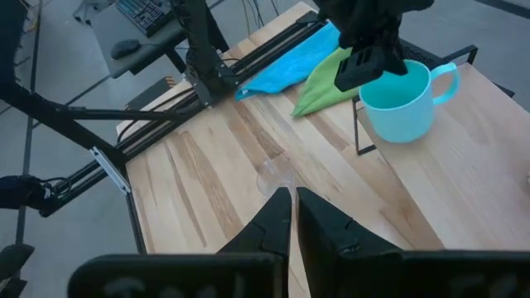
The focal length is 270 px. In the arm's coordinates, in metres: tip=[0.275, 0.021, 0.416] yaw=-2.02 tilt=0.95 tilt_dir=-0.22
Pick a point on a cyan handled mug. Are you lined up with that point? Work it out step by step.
Cyan handled mug: pixel (396, 112)
Going straight down, the gripper lands at: (349, 288)
Offset right in the picture ≈ 0.098 m
Offset up in the picture ≈ 0.181 m
Picture right, in the arm's axes = (cos(yaw), sin(yaw)) = (cos(-2.02), sin(-2.02)) = (-0.434, -0.901)
Picture up, in the arm's axes = (-sin(yaw), cos(yaw)) = (0.901, -0.434)
Move = offset right × picture right + offset up × picture up = 0.098 × (-0.434, -0.901) + 0.181 × (0.901, -0.434) = (0.121, -0.167) m
Target = tip + move = (0.275, 0.021) + (0.121, -0.167) = (0.396, -0.146) m
Distance to move = √(0.121² + (-0.167)²) = 0.206 m
Lined up (within 0.02 m)? 0.206 ≥ 0.02, so no
